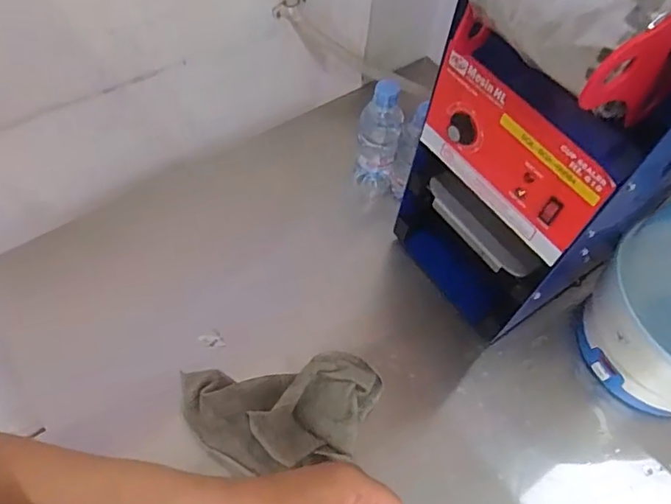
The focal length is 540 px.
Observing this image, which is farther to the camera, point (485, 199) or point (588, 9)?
point (485, 199)

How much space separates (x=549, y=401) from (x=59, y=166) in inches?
33.76

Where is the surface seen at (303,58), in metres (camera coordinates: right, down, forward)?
(-0.055, -0.329, 0.912)

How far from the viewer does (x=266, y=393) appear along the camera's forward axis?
0.623 metres

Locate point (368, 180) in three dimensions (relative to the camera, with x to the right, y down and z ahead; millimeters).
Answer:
(52, -111, 838)

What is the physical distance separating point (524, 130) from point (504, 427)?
1.888 ft

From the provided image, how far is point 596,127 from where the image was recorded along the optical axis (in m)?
0.427

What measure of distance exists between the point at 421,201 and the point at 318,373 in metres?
0.250

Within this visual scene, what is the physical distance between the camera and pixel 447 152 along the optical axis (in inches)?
22.17

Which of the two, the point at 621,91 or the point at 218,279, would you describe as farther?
the point at 218,279

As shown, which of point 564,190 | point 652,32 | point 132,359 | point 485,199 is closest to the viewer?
point 652,32

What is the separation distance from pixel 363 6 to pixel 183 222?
0.450 meters

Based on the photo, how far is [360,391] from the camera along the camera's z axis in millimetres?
639

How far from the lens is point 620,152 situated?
1.451 ft

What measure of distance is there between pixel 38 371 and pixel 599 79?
767mm

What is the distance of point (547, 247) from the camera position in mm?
514

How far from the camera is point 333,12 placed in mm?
867

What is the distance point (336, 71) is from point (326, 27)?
75mm

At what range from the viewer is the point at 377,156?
2.564 feet

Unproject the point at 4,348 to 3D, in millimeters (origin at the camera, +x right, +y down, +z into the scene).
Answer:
(-456, 132, 738)

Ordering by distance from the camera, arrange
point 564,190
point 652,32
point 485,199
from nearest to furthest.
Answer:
1. point 652,32
2. point 564,190
3. point 485,199

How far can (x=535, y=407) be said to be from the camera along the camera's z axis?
85.2 centimetres

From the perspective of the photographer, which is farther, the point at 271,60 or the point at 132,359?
the point at 271,60
